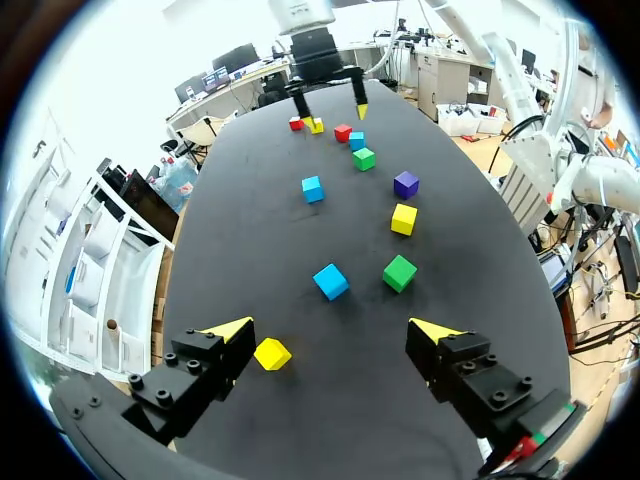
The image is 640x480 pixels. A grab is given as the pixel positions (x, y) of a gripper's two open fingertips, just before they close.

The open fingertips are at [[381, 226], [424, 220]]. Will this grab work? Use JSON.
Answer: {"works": true}

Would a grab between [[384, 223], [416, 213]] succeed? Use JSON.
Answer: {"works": true}

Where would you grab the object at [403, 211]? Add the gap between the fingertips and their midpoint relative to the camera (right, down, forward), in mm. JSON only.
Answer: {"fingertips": [[387, 218], [420, 228]], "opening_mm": 52, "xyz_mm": [110, -32, 300]}

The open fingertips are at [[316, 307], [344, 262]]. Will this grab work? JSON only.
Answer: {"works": true}

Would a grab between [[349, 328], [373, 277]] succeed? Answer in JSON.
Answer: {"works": false, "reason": "misses"}

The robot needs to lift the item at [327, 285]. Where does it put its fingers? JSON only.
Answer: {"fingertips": [[317, 297], [348, 273]]}

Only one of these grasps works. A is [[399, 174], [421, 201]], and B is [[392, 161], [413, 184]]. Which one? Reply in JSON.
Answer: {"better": "A", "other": "finger_hits_object"}

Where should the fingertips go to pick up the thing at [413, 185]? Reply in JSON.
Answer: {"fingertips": [[388, 196], [423, 183]]}

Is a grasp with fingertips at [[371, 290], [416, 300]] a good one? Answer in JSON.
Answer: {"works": false, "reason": "slips"}

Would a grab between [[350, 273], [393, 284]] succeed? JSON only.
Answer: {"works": false, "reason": "finger_hits_object"}

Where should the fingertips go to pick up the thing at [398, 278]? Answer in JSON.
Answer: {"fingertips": [[376, 272], [420, 281]]}

